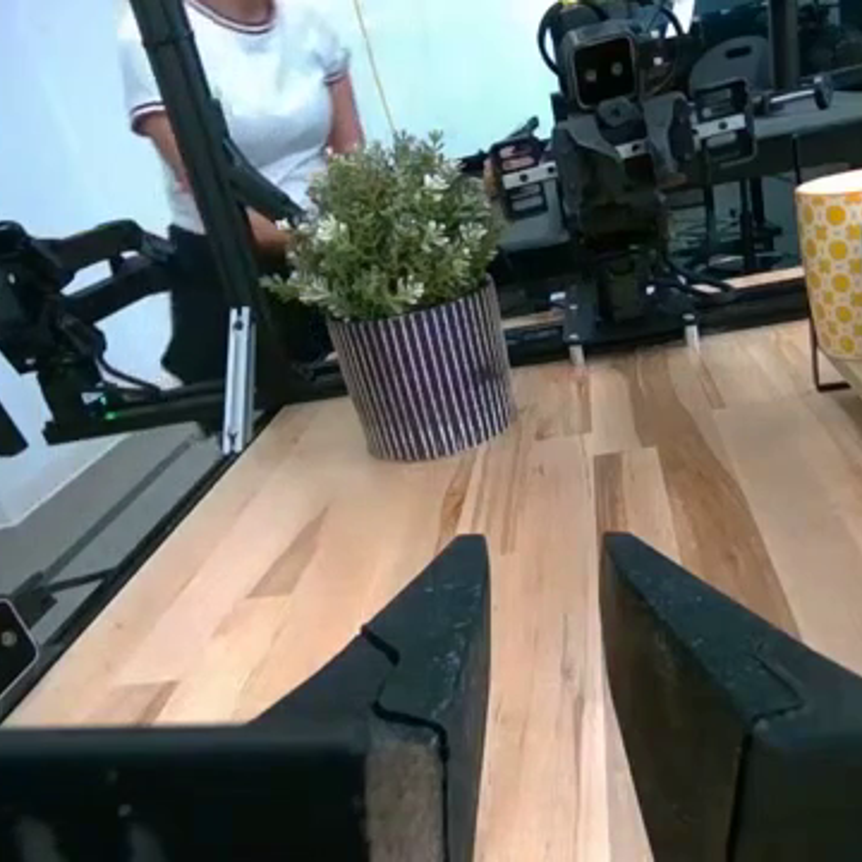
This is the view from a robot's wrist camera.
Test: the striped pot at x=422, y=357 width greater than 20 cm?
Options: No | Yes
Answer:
No
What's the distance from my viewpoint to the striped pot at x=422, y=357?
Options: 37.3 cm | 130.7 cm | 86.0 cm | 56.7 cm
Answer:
56.7 cm
